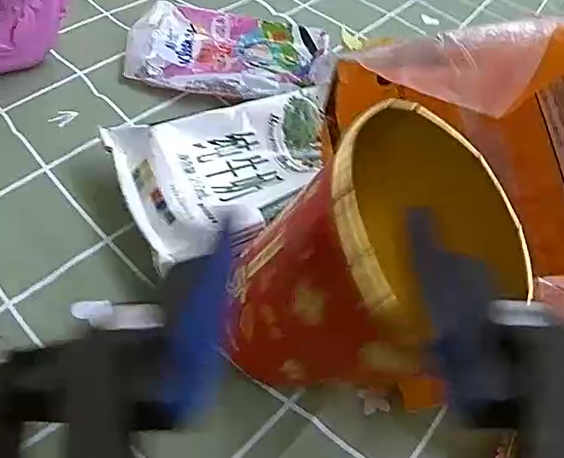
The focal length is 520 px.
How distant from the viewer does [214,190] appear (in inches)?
7.73

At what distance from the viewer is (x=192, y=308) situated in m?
0.090

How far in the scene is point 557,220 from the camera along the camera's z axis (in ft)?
0.532

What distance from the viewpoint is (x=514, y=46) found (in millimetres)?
155

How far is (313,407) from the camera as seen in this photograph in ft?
0.583

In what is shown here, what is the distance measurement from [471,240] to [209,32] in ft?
0.666

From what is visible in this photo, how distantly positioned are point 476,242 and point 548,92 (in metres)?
0.062

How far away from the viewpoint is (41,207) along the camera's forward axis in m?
0.204

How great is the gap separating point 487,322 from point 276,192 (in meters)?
0.128

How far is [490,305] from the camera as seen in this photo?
8.9 cm

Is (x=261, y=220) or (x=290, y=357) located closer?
(x=290, y=357)

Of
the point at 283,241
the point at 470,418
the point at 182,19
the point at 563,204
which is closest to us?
the point at 470,418

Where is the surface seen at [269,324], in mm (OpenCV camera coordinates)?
(-4, 28, 149)

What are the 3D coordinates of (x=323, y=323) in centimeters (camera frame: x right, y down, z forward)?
(1.0, 2.5, 13.2)

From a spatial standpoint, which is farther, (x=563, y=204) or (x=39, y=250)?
(x=39, y=250)

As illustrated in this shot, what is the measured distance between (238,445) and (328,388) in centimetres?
3.9

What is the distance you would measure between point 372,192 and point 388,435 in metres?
0.093

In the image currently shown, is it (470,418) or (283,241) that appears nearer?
(470,418)

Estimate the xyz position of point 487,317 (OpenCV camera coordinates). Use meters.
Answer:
(0.035, 0.017, 0.086)

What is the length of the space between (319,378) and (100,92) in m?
0.183

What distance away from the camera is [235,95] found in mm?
261

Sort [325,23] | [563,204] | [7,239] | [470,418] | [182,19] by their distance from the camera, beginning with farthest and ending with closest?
[325,23]
[182,19]
[7,239]
[563,204]
[470,418]

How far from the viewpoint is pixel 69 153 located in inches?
8.81
